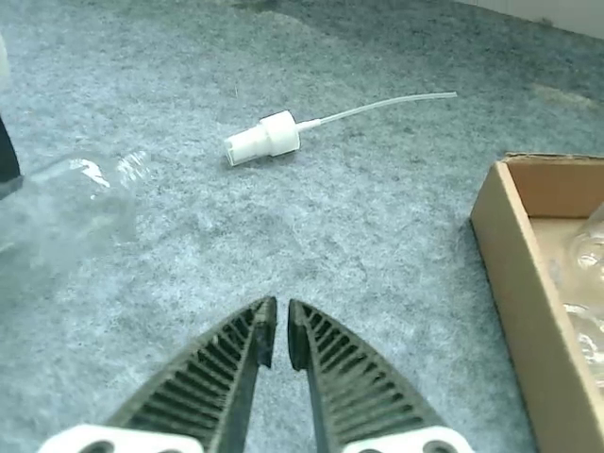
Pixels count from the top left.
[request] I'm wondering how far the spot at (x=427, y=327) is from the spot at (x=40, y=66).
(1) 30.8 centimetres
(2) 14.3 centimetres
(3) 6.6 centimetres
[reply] (1)
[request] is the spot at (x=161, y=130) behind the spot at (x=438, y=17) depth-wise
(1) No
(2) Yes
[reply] (1)
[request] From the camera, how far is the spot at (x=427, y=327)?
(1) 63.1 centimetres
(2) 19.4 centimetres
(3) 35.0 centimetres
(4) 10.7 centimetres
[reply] (2)
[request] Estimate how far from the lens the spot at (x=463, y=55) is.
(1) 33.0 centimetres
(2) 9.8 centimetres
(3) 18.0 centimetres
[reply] (1)
